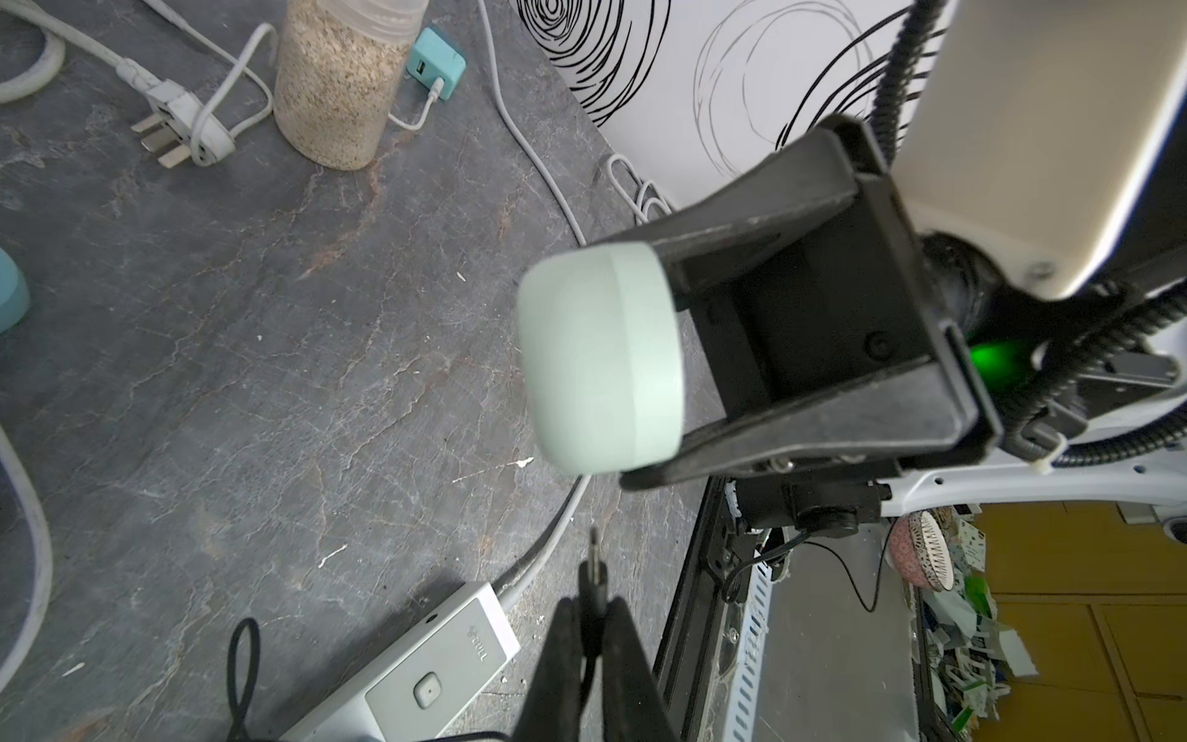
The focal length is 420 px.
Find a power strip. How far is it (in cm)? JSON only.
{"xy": [405, 697], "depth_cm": 20.4}
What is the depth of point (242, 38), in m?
0.289
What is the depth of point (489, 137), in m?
0.415
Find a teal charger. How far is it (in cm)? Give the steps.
Position in the image: (434, 60)
Endpoints: (421, 83), (450, 44)
Apparent span = √((450 - 421)² + (83 - 44)²) = 49 px
Actual span ≈ 4.3 cm
Depth = focal length × actual span / apparent span = 420 × 4.3 / 49 = 36.9 cm
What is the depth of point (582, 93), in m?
0.592
